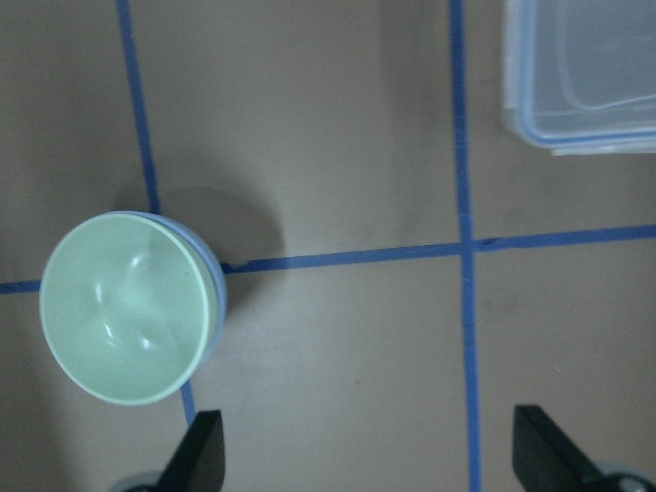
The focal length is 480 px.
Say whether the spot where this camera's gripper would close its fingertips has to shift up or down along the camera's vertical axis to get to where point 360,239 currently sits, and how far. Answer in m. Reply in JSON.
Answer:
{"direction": "up", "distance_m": 0.064}

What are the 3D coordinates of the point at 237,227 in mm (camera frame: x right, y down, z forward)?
(-74, -16, 380)

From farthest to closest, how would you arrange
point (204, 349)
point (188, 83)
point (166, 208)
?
point (166, 208)
point (188, 83)
point (204, 349)

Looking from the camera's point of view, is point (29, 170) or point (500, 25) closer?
point (500, 25)

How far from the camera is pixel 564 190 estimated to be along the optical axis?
346 millimetres

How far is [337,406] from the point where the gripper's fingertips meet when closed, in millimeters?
255

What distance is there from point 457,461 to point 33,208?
41.8 centimetres

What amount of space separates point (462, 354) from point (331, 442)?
0.137 metres

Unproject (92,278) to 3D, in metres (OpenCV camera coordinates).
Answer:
(-0.186, 0.024, 0.374)

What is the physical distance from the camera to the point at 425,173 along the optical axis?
0.355 meters

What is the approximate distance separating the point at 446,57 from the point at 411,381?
0.825 feet

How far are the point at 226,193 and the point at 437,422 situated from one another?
0.256 meters

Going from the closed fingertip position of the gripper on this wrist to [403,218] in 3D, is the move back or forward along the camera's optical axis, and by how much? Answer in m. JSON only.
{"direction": "forward", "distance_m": 0.204}

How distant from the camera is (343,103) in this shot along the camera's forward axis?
351mm

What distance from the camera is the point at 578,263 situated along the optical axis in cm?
35.6

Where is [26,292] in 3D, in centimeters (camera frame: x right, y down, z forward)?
(-26.7, 4.0, 41.8)

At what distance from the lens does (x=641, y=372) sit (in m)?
0.369

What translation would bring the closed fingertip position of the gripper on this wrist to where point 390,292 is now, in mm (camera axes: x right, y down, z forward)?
(36, -22, 217)

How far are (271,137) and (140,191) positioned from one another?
11.7 centimetres

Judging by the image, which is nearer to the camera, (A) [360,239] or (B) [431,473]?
(A) [360,239]

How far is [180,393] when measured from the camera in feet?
1.373

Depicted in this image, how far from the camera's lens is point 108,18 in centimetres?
36.0

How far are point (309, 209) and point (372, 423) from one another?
0.622 ft

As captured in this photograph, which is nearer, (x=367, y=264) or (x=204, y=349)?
(x=204, y=349)

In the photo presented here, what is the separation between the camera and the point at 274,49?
34.9cm

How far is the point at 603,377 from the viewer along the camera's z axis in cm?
37.3

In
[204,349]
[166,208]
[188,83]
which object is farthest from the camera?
[166,208]
